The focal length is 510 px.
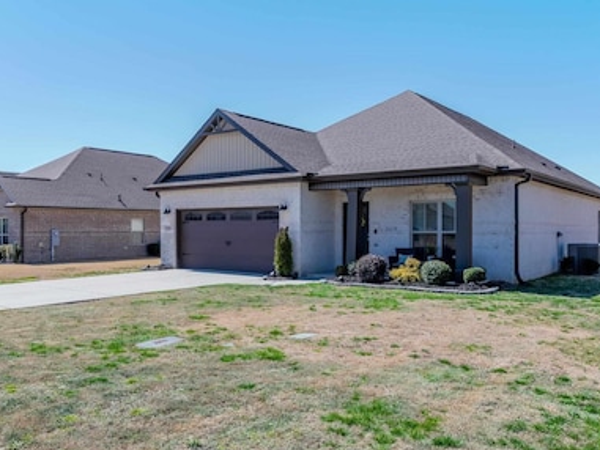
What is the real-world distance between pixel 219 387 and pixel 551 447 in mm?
3234

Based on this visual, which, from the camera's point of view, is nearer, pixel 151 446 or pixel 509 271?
pixel 151 446

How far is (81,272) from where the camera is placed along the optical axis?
66.4ft

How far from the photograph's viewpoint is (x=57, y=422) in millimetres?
4500

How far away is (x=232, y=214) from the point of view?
19.6 metres

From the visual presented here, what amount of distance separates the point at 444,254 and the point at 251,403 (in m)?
11.6

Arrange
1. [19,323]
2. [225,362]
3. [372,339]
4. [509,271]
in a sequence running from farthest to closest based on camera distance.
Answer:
1. [509,271]
2. [19,323]
3. [372,339]
4. [225,362]

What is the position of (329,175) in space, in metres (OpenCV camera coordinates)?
(0.97, -1.55, 16.30)

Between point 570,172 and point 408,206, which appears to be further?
point 570,172

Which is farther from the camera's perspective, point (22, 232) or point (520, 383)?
point (22, 232)

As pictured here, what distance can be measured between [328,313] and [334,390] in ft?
15.7

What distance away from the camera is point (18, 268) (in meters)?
23.3

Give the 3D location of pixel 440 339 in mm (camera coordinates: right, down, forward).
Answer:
(2160, 1761, 7709)

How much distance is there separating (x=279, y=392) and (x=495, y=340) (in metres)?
3.94

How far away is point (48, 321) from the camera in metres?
9.47

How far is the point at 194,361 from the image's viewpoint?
653cm

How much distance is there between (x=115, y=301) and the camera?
12.1 m

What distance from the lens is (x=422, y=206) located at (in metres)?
16.0

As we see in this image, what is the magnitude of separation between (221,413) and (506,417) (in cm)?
260

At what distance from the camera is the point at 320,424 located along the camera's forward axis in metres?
4.37

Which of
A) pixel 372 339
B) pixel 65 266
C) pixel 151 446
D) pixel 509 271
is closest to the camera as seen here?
pixel 151 446

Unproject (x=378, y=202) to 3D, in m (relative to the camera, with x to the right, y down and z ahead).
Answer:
(2.60, -0.73, 16.71)

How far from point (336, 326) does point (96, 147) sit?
95.4 ft
